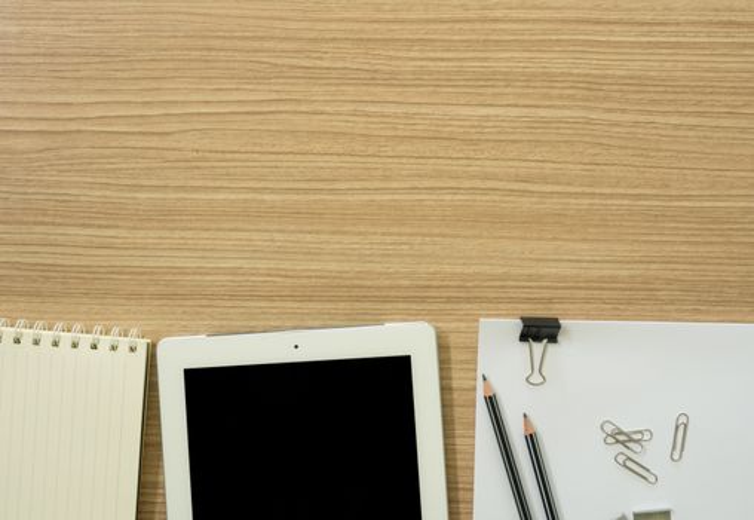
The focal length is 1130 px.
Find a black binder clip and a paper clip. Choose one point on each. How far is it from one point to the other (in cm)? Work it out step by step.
Black binder clip: at (539, 336), depth ≈ 73.8 cm
Paper clip: at (679, 437), depth ≈ 73.6 cm
Difference in the image plane ≈ 11.1 cm
Depth difference = 73.8 - 73.6 = 0.2 cm
Total distance = sqrt(difference in the image plane^2 + depth difference^2) = sqrt(11.1^2 + 0.2^2) = 11.1 cm
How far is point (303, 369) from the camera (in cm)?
73.8
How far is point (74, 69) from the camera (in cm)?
75.5
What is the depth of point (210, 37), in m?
0.749
